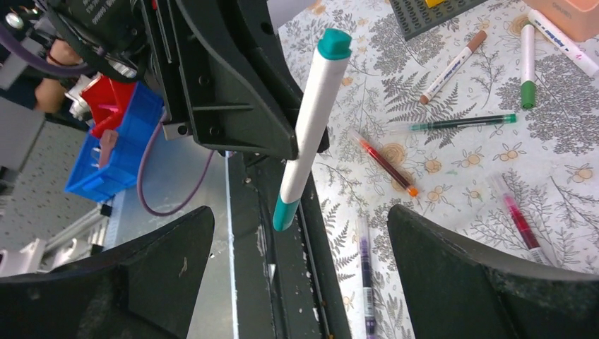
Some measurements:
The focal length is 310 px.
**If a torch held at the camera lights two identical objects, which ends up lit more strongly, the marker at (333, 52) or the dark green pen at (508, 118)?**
The marker.

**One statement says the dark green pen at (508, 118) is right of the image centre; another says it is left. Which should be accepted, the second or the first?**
The first.

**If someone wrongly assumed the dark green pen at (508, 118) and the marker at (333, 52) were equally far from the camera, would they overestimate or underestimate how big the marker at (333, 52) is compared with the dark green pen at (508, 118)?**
Overestimate.

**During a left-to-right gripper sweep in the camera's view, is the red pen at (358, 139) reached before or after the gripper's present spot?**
After.

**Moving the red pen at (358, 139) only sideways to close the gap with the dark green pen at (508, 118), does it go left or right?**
Right.

